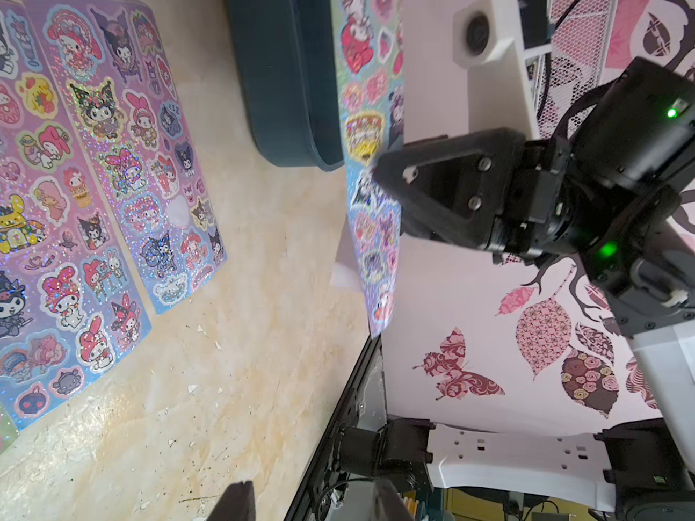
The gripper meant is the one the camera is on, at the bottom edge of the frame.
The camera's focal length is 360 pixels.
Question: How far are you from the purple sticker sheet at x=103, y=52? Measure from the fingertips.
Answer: 236 millimeters

